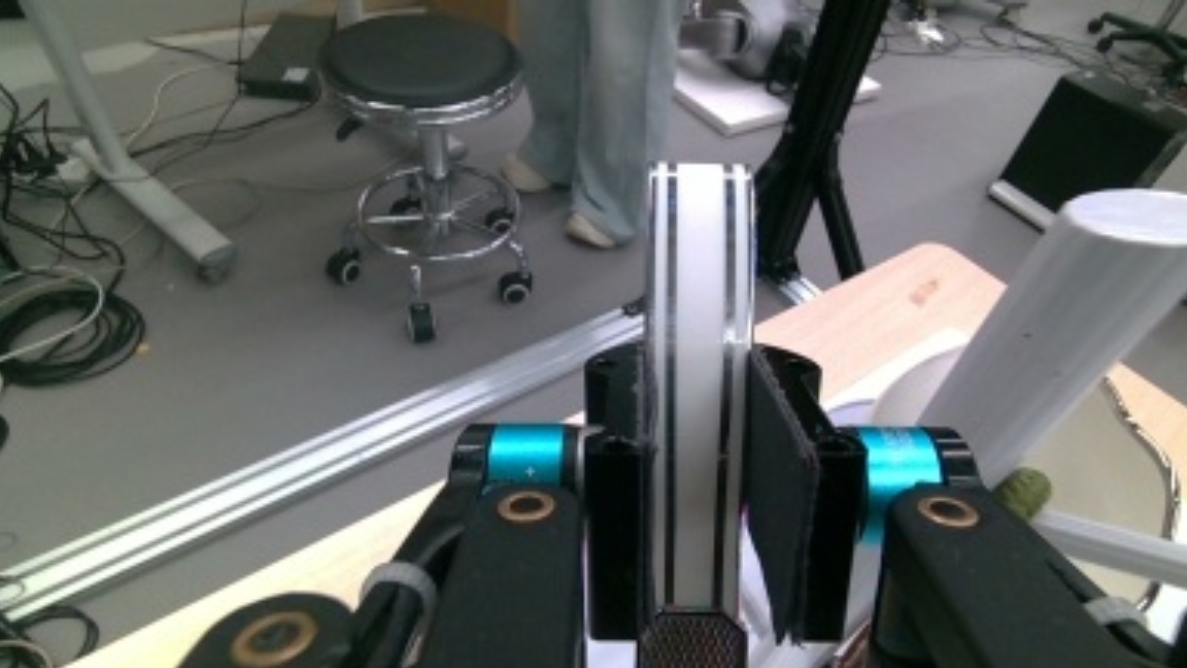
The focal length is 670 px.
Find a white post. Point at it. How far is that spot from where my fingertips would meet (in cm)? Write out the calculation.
Where the fingertips would meet: at (691, 408), depth ≈ 11.2 cm
White post: at (1089, 326), depth ≈ 9.8 cm
Forward = object depth - fingertip depth = 9.8 - 11.2 = -1.4 cm
Right of the fingertips ≈ 5.8 cm
Down from the fingertips ≈ -1.3 cm
Straight-line distance = √(forward² + right² + down²) = √((-1.4)² + 5.8² + (-1.3)²) = 6.1 cm
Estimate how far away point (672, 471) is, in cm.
9.0
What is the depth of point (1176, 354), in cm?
154.4
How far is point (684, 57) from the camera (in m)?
2.083
